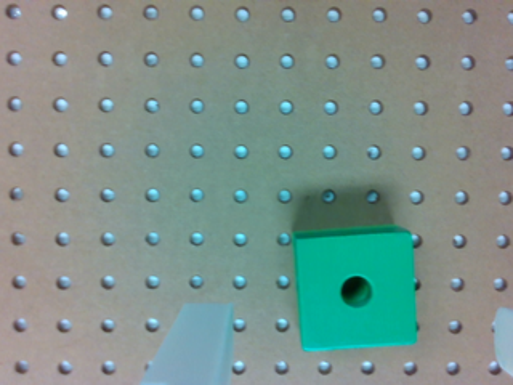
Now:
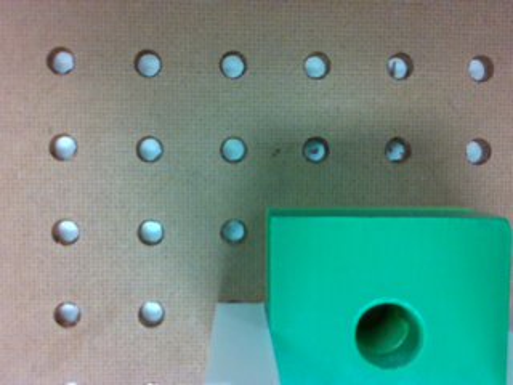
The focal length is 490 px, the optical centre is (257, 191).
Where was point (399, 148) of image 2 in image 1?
[374, 195]
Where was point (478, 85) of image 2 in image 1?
[417, 162]
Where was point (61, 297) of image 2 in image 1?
[194, 273]
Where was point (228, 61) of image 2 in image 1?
[282, 149]
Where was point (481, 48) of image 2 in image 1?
[419, 142]
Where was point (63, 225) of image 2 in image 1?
[195, 235]
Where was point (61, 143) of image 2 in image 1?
[195, 193]
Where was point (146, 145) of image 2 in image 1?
[238, 193]
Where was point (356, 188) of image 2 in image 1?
[350, 217]
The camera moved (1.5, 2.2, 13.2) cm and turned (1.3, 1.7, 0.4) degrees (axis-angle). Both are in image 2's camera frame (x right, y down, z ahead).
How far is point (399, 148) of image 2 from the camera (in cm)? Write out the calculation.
Same point in image 1: (374, 195)
Lens distortion: small
Without the rotation = (374, 195) rotated by (-1.3, -1.7, -0.4) degrees = (359, 205)
Parallax in y = 205 − 148 = 57 px
Pixels from centre = 205 − 191 = 14 px
Depth = (focal length × move down − pixels from centre × move ahead) / parallax = (490 × 2.2 − 14 × 13.2) / 57 = (1078 − 184.8) / 57 = 893.2 / 57 = 15.7 cm
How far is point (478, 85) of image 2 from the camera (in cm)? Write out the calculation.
Same point in image 1: (417, 162)
Lens distortion: small
Without the rotation = (417, 162) rotated by (-1.3, -1.7, -0.4) degrees = (401, 172)
Parallax in y = 172 − 85 = 87 px
Pixels from centre = 172 − 191 = -19 px
Depth = (focal length × move down − pixels from centre × move ahead) / parallax = (490 × 2.2 − (-19) × 13.2) / 87 = (1078 − (-250.8)) / 87 = 1328.8 / 87 = 15.3 cm
